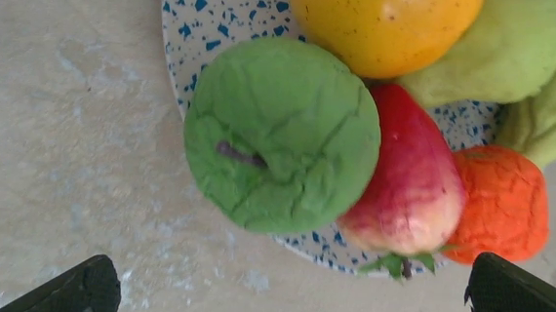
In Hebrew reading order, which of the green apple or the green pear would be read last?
the green apple

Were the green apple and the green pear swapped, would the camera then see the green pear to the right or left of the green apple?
left

